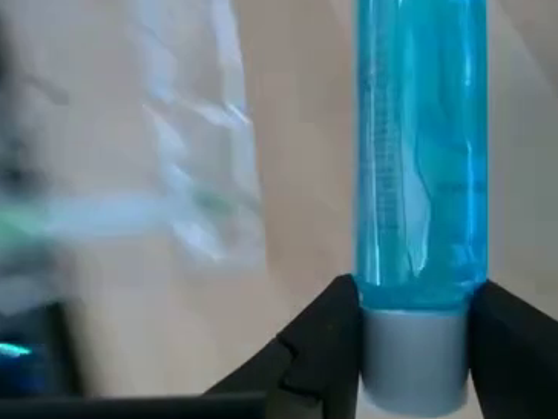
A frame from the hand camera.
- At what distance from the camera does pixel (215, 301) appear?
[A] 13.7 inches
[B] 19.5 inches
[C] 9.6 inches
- C
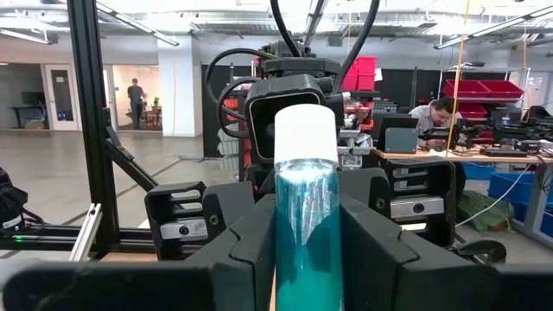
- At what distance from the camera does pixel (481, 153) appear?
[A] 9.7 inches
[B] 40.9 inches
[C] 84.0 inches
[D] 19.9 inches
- C
